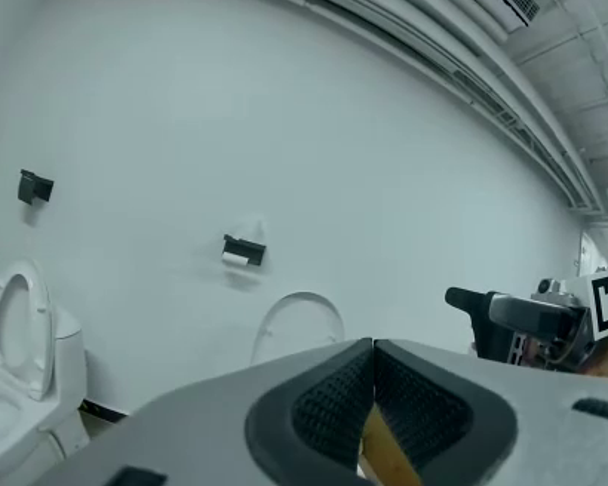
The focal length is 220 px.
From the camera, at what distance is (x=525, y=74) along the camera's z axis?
2.965 feet

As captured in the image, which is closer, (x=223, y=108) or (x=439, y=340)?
(x=223, y=108)

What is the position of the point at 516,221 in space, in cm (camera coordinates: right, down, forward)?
(183.6, -17.9, 138.4)

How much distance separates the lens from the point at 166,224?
956 millimetres

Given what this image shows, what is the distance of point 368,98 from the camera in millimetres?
1120

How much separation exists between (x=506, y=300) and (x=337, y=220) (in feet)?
3.17

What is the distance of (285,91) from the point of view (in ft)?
3.40

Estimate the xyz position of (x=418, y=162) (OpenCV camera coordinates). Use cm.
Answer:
(67.9, -50.0, 118.1)

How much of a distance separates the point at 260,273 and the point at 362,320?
1.873 feet

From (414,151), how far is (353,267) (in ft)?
2.63

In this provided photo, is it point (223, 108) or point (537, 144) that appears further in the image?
point (537, 144)

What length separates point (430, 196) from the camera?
119.6 cm

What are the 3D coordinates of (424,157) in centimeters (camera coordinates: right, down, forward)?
(72.9, -54.1, 119.0)

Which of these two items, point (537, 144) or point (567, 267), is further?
point (567, 267)

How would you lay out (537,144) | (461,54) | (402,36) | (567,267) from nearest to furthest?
(461,54) < (402,36) < (537,144) < (567,267)

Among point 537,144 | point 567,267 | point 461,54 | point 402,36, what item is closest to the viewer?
point 461,54

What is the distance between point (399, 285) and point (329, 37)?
5.111 feet

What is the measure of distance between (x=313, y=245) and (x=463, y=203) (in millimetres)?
1079

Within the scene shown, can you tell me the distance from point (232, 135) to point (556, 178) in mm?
2984

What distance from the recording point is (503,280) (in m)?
1.34

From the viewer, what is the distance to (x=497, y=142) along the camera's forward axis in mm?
1340

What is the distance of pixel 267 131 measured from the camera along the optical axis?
102.8 centimetres

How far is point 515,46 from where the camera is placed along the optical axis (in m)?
0.78
